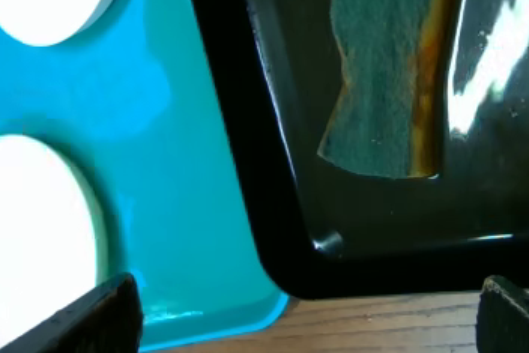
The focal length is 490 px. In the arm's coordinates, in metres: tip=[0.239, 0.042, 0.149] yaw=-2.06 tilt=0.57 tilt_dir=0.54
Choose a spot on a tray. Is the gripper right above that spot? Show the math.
Tray: at (108, 93)
Spot straight below the gripper: (467, 155)
Gap right in the picture ≈ -0.255 m
Gap up in the picture ≈ 0.016 m
Picture right, in the arm's axes = (cos(yaw), sin(yaw)) = (cos(-2.06), sin(-2.06)) = (-0.470, -0.883)
Picture up, in the arm's axes = (-sin(yaw), cos(yaw)) = (0.883, -0.470)
Move = gap right × picture right + gap up × picture up = -0.255 × (-0.470, -0.883) + 0.016 × (0.883, -0.470) = (0.134, 0.218) m
New position = tip + move = (0.239, 0.042) + (0.134, 0.218) = (0.373, 0.260) m
Distance to move = √(0.134² + 0.218²) = 0.256 m
Lined up (within 0.02 m)? 0.256 ≥ 0.02, so no
